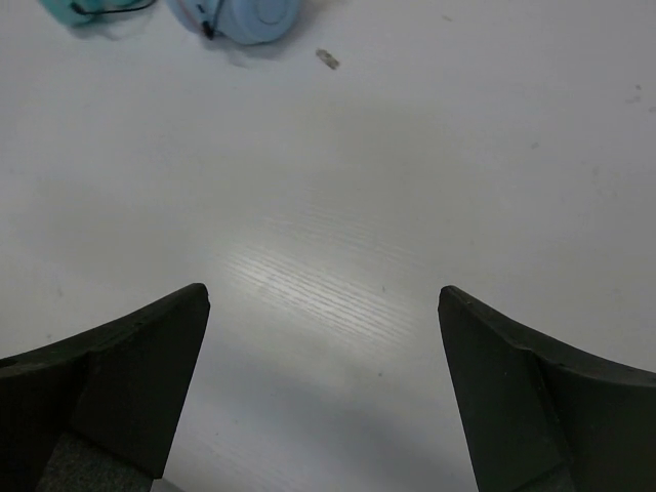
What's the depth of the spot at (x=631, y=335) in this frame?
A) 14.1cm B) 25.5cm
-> B
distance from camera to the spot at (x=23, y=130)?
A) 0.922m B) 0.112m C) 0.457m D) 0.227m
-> C
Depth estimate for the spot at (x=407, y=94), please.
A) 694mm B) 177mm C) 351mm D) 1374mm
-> C
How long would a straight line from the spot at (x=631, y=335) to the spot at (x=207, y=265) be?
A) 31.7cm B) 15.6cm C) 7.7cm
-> A
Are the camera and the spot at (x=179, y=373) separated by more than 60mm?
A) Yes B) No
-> A
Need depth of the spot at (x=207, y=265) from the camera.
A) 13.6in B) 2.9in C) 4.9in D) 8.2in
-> A
